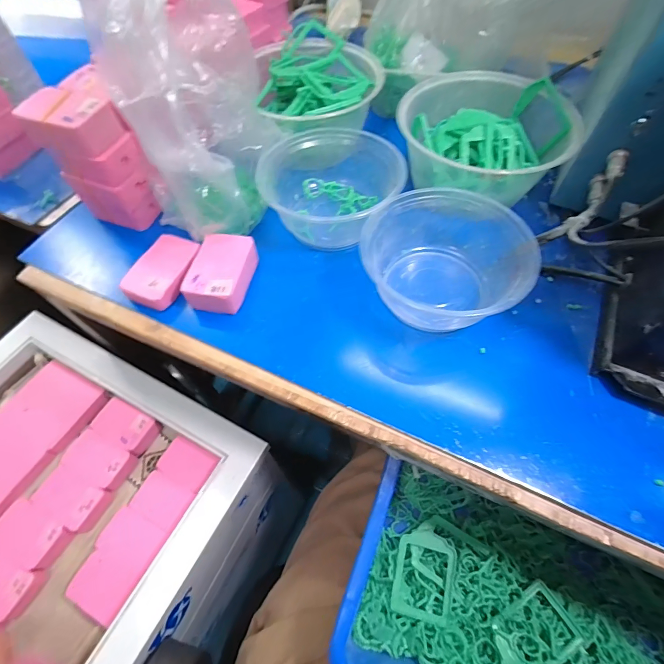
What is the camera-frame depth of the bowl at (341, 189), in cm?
36.8
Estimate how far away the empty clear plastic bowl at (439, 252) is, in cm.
31.9
